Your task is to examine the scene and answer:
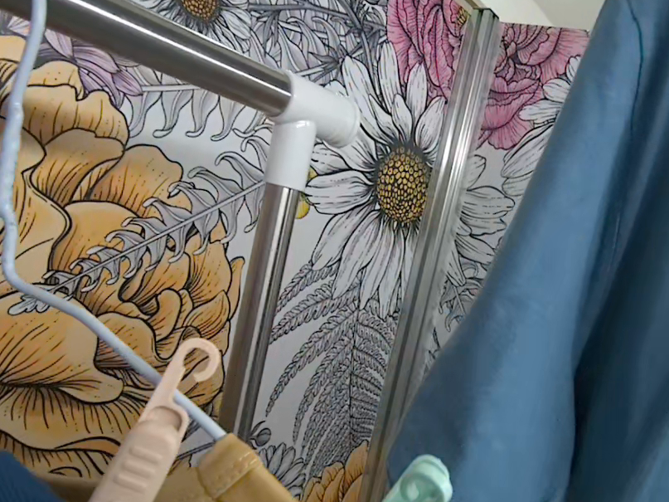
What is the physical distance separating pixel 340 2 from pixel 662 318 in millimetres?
510

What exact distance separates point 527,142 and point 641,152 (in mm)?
522

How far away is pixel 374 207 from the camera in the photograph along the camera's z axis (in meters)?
0.74

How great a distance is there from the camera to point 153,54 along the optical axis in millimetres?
279

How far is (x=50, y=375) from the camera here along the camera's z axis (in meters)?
0.51

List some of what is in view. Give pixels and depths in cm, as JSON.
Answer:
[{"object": "peach clothespin", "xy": [126, 486], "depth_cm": 17.8}]

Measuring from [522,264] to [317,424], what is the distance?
1.808 ft

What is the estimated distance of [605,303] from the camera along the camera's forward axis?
0.845 feet

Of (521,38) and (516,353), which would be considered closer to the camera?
(516,353)

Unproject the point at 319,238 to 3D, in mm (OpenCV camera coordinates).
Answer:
(-9, -13, 687)

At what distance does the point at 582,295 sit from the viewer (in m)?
0.25

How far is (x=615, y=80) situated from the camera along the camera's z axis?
0.25 metres

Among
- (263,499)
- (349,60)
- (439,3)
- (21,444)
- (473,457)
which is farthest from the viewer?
(439,3)

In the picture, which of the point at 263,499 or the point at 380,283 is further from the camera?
the point at 380,283

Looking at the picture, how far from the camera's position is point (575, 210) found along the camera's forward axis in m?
0.25

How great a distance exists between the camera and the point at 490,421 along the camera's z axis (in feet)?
0.78

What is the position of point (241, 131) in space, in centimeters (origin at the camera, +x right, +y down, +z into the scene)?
(-7.8, -10.5, 58.8)

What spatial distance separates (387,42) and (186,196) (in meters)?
0.30
